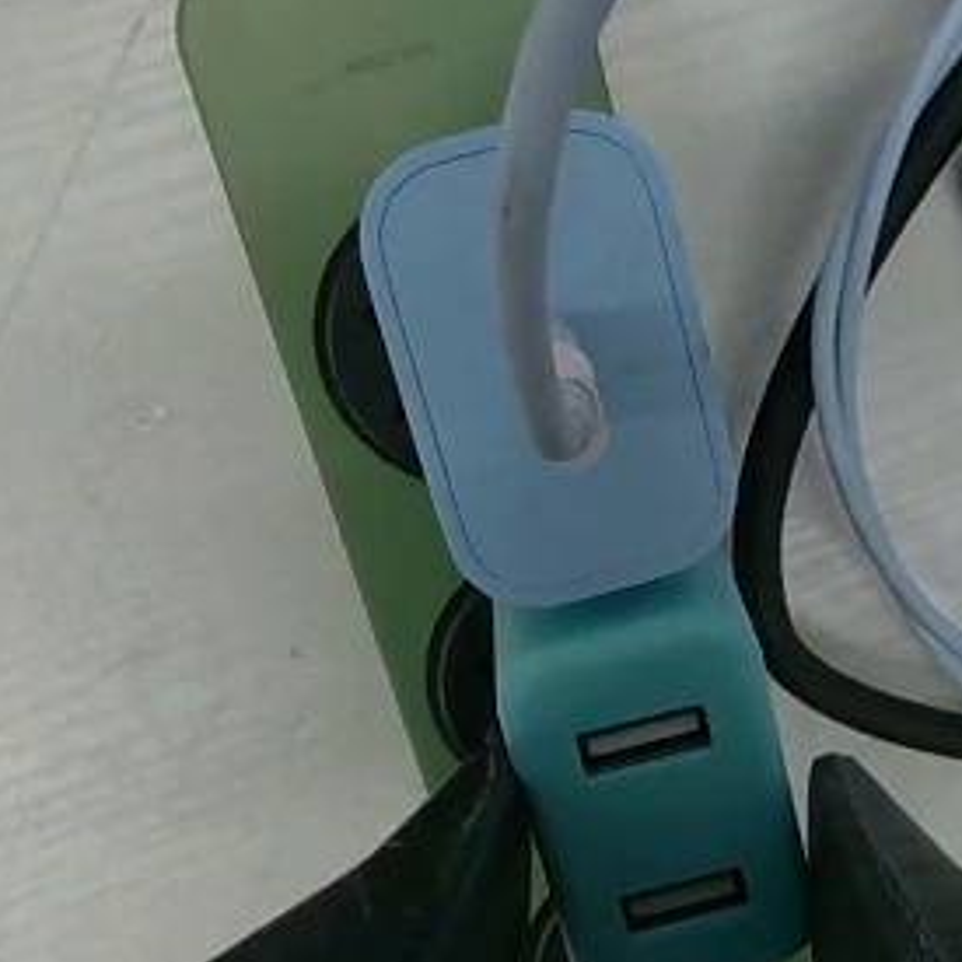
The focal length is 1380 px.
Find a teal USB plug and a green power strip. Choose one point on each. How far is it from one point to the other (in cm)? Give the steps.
Teal USB plug: at (634, 694), depth ≈ 12.8 cm
Green power strip: at (348, 36), depth ≈ 15.2 cm
Gap in the image plane ≈ 7.9 cm
Depth gap = 15.2 - 12.8 = 2.4 cm
Straight-line distance = √(gap in the image plane² + depth gap²) = √(7.9² + 2.4²) = 8.3 cm
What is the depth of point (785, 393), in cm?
18.7
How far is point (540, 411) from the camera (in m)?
0.116
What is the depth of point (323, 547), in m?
0.198
